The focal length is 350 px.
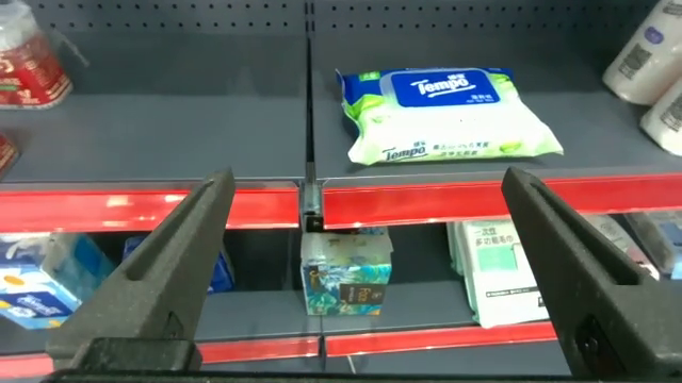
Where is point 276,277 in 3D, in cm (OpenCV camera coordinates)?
(-12.8, 17.7, 70.2)

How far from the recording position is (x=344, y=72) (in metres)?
0.446

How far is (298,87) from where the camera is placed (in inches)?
16.51

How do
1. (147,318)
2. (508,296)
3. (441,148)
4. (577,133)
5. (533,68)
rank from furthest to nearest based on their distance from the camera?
(508,296) > (533,68) > (577,133) > (441,148) > (147,318)

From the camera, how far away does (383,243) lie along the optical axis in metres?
0.507

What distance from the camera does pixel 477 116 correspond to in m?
0.311

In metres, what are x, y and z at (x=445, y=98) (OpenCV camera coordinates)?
(0.098, -0.085, 0.320)

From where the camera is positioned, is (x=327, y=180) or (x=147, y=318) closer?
(x=147, y=318)

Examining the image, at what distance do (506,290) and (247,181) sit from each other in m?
0.538

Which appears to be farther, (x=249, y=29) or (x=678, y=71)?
(x=249, y=29)

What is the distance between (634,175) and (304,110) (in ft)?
1.117

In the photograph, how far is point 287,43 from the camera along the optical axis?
49.3cm

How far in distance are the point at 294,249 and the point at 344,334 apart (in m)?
0.205

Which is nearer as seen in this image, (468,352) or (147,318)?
(147,318)

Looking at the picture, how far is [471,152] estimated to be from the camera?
0.322m

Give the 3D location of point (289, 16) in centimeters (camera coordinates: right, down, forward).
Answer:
(-7.1, -24.6, 48.9)

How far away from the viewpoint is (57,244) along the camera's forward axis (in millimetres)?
512

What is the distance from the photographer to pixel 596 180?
333mm

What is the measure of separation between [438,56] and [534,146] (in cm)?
21.7

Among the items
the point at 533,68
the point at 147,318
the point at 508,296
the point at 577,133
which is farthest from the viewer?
the point at 508,296

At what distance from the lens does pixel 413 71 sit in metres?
0.353

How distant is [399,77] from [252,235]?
1.741 ft

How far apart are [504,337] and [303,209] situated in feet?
1.756
